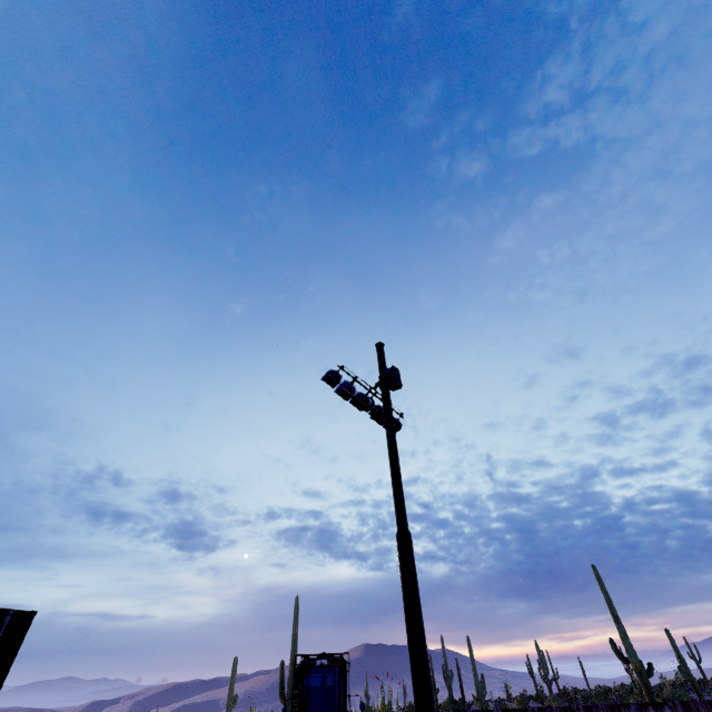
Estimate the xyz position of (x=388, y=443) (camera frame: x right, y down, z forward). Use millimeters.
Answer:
(832, 2214, 9023)

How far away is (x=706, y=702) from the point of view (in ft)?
51.3

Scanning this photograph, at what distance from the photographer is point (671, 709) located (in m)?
15.8

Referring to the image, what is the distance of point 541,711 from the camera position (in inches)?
666

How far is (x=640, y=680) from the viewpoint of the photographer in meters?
24.1

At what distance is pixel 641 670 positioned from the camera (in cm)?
2434

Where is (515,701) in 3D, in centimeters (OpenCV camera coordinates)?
(2626, 5682, 5856)

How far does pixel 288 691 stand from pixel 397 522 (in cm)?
2970

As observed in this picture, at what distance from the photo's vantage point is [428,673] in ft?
19.8

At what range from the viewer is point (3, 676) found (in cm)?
830

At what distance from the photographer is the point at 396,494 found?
8.11 m

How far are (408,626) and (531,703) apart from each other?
94.2 meters

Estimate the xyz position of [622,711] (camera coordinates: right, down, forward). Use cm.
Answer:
(1210, 1615, 1617)

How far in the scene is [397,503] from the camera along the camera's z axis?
7977 millimetres
